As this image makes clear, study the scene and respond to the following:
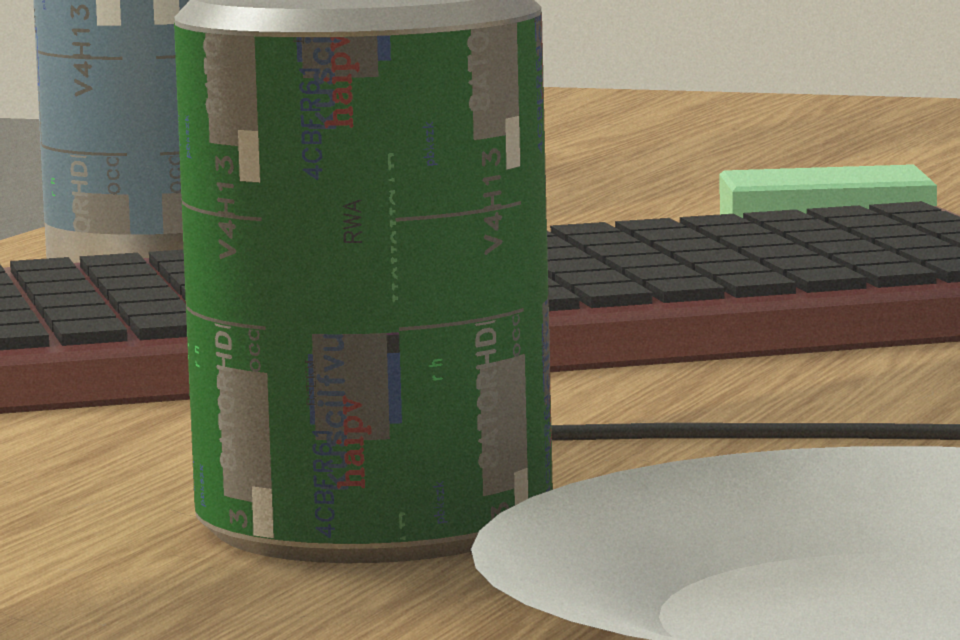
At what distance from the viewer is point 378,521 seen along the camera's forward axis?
2.286 ft

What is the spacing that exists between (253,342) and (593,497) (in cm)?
7.4

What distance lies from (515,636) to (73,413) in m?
0.229

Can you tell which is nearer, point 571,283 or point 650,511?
point 650,511

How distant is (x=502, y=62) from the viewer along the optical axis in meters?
0.693

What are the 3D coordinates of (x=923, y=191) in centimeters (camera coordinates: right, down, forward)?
(13.1, -3.8, 104.4)

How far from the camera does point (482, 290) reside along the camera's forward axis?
27.43 inches

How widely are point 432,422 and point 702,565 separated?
0.204ft

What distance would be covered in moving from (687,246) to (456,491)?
27.1cm

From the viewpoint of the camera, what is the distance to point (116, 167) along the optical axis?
3.319ft

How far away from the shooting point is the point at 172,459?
79.7cm

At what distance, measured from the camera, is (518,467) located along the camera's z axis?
710 mm

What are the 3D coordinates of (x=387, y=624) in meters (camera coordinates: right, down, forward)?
(-0.017, 0.056, 0.658)

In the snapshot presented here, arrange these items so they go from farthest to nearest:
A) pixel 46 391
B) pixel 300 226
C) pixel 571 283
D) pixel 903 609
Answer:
1. pixel 571 283
2. pixel 46 391
3. pixel 300 226
4. pixel 903 609

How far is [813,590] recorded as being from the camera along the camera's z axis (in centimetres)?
65.8

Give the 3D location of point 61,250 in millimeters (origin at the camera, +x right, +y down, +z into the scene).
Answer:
(-121, -20, 1029)

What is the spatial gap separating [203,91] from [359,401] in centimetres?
6.8

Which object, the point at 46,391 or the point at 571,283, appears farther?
the point at 571,283

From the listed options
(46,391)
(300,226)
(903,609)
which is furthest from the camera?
(46,391)

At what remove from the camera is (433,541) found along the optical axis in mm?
700

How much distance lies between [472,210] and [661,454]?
0.118m

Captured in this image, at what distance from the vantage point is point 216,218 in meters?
0.699
